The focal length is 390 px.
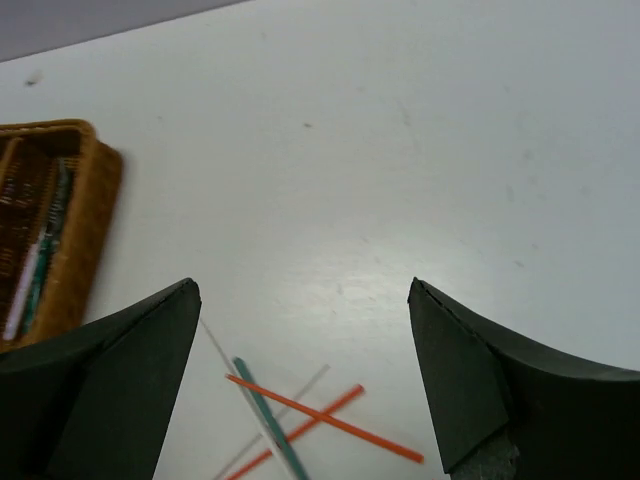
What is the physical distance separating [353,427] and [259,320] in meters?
0.134

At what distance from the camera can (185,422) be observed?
1.255 feet

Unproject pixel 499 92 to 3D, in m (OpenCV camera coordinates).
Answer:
(0.187, -0.160, 0.404)

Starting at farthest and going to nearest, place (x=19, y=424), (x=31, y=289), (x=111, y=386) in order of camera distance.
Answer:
(x=31, y=289)
(x=111, y=386)
(x=19, y=424)

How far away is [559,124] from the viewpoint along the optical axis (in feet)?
1.244

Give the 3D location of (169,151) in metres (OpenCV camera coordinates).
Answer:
(-0.190, -0.119, 0.490)

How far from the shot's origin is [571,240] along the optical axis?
345 mm

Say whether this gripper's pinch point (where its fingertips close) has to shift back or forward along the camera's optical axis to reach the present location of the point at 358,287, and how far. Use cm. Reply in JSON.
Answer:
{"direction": "forward", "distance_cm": 23.0}

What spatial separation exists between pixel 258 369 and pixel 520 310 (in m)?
0.246

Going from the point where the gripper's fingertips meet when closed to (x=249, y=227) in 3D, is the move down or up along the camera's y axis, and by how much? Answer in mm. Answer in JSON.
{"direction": "up", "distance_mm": 37}

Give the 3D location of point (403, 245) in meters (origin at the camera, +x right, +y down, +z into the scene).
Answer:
(0.081, 0.000, 0.381)

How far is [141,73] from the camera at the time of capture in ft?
1.786

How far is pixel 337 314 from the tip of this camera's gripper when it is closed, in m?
0.234

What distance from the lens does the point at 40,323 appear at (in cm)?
38.6

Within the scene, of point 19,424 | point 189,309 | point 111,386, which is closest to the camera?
point 19,424

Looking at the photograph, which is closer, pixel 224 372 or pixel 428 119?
pixel 224 372

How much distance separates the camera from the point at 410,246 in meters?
0.379

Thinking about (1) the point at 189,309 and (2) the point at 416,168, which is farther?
(2) the point at 416,168

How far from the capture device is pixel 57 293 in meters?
0.404

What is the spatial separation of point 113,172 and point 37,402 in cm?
47.9

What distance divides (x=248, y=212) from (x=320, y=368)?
0.185 meters

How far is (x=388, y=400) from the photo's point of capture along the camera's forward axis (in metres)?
0.343

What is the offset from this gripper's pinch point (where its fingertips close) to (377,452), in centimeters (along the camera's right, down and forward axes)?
(5.5, 16.0, 18.3)

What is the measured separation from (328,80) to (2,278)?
459mm

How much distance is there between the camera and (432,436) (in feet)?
1.069

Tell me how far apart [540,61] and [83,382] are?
481 millimetres

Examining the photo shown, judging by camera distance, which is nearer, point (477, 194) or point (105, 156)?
point (477, 194)
